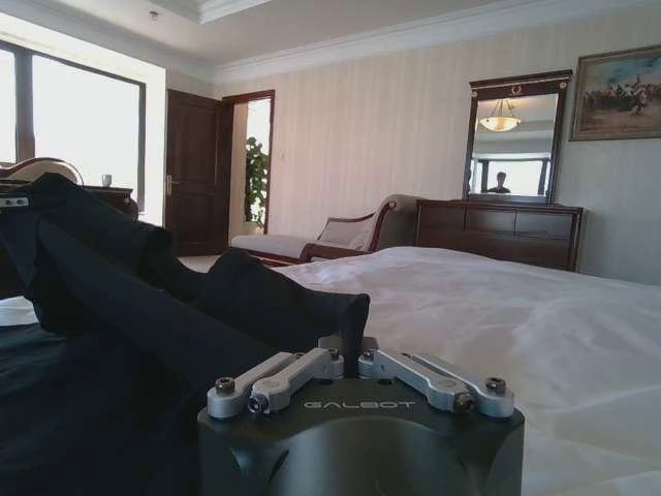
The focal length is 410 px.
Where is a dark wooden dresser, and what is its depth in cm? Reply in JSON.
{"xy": [535, 235], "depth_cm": 275.8}
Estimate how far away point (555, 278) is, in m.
1.130
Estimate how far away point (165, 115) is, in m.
4.715
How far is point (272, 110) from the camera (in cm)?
478.6
